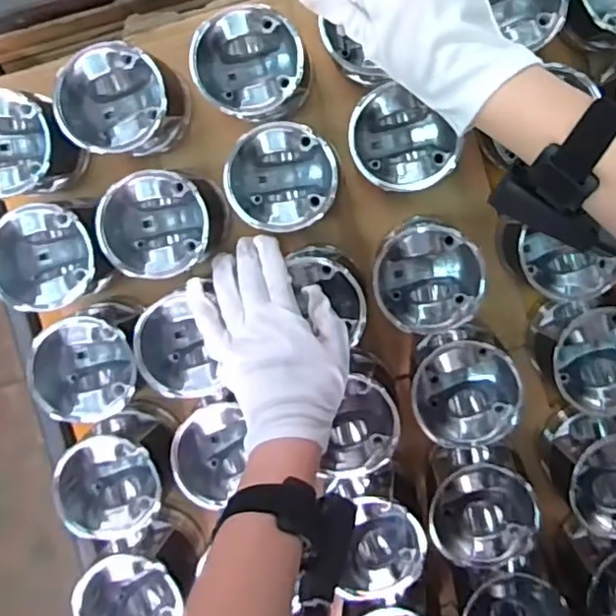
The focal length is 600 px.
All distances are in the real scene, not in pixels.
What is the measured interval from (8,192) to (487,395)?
17.91 inches

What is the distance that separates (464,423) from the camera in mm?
536

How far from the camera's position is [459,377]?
0.57 metres

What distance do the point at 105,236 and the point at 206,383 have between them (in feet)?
0.50

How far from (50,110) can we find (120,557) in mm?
391

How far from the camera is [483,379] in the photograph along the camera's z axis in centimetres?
57.2

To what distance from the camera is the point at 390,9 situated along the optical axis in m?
0.33

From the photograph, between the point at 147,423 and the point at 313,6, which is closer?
the point at 313,6

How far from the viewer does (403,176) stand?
0.50 metres

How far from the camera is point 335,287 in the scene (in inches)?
21.92

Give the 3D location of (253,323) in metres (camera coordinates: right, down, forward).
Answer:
(-0.042, 0.007, 0.504)

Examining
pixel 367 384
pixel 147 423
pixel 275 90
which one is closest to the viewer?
pixel 275 90

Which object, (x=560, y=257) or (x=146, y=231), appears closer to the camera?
(x=560, y=257)

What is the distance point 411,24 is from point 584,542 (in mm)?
500

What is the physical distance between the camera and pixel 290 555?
42.7 cm

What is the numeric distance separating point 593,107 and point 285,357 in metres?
0.30

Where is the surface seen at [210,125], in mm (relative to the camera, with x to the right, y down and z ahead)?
(-97, -186, 593)

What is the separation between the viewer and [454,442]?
1.758ft

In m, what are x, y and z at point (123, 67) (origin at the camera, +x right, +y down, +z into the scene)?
(-0.158, -0.209, 0.507)

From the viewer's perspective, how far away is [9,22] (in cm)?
58.3

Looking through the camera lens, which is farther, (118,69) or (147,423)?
(147,423)

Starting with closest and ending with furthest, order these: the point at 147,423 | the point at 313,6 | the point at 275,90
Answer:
the point at 313,6 → the point at 275,90 → the point at 147,423

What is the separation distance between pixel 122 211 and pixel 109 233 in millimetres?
24
